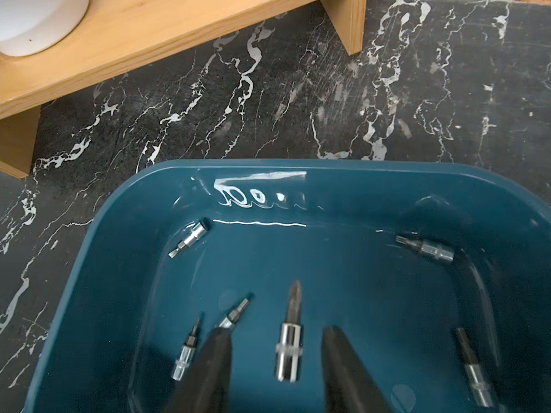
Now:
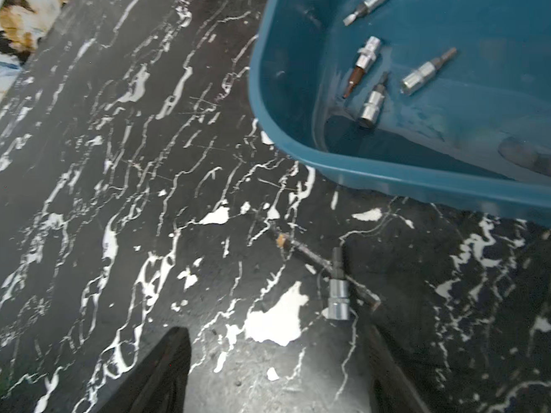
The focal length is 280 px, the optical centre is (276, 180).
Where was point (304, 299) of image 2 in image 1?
out of view
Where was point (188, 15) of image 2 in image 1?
[32, 211]
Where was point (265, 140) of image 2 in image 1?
hidden
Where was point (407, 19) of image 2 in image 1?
[219, 256]
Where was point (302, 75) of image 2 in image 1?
[120, 329]
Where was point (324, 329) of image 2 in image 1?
out of view
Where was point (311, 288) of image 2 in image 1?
out of view
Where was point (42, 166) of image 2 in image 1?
out of view
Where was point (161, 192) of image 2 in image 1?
out of view
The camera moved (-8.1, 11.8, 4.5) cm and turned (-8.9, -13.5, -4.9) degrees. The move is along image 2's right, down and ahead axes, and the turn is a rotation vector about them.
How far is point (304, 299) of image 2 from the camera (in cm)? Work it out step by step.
Match in image 1: out of view, so can't triangulate
Depth by eye ≈ 15.8 cm
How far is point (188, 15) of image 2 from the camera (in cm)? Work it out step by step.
Match in image 1: (32, 211)
Lens distortion: small, but non-square pixels can throw off triangulation
Depth by eye ≈ 27.9 cm
